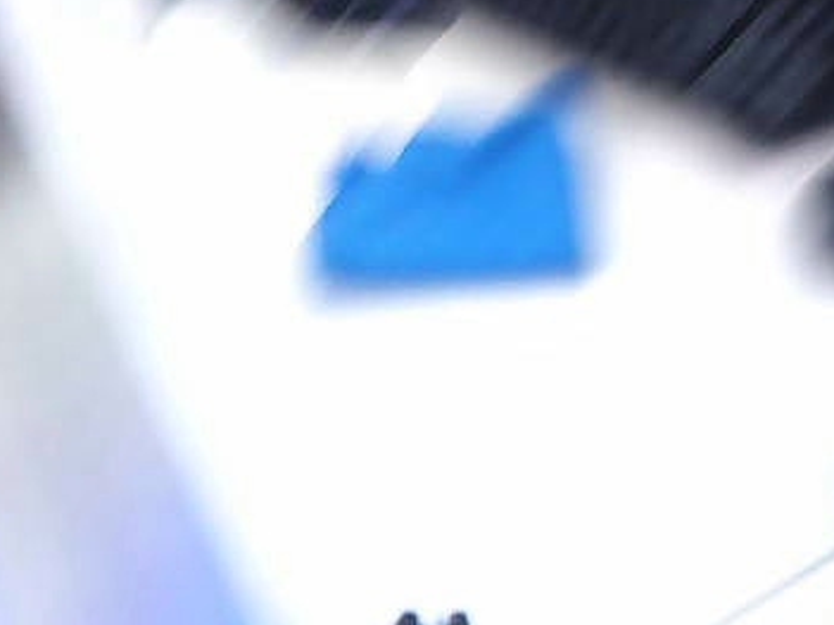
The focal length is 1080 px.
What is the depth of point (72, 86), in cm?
77.8
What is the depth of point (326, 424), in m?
0.549
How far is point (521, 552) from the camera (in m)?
0.492
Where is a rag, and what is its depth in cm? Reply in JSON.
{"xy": [459, 210], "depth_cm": 64.5}
